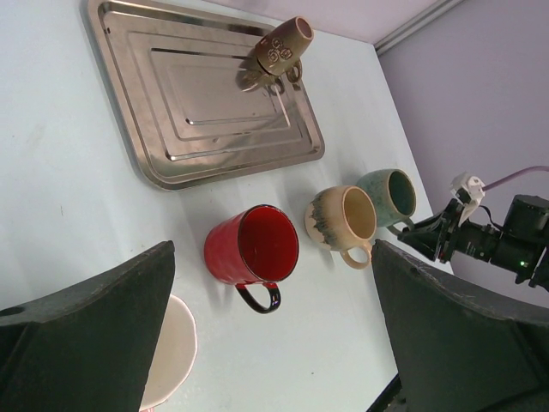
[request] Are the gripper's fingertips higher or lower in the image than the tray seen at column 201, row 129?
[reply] lower
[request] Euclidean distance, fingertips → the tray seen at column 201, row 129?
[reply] 350mm
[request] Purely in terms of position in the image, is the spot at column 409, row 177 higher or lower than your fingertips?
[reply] higher
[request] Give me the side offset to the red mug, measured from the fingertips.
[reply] 31mm to the left
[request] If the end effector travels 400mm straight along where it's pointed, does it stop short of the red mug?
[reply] no
